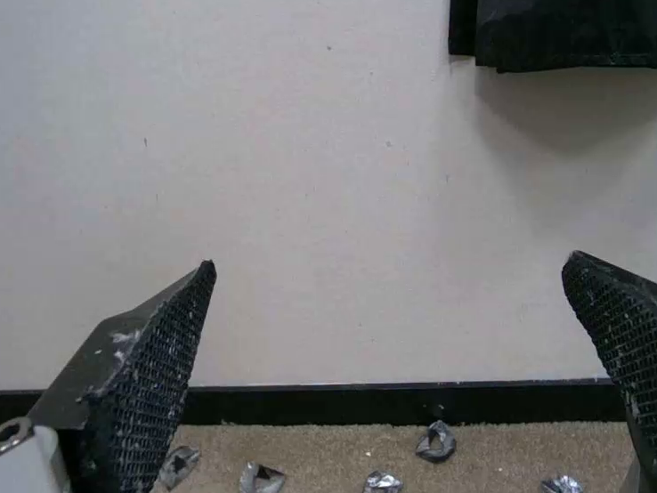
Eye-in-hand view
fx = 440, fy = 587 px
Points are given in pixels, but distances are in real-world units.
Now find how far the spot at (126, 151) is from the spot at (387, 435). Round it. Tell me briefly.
approx 49 cm
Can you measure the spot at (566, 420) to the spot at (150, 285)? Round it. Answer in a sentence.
They're about 64 cm apart.
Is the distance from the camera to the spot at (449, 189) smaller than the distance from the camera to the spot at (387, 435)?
Yes
